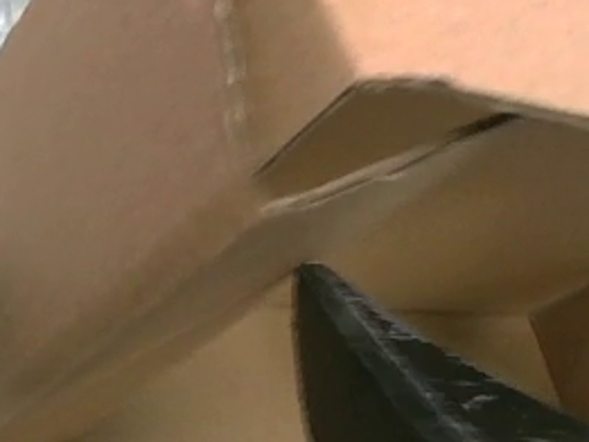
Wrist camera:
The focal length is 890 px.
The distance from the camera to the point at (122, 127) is 4.3 inches.
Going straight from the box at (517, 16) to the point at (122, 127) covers 1.9 inches.
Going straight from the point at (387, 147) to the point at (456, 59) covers 0.4 inches.
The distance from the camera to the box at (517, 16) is 4.0 inches.
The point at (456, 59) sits 3.4 inches from the camera.
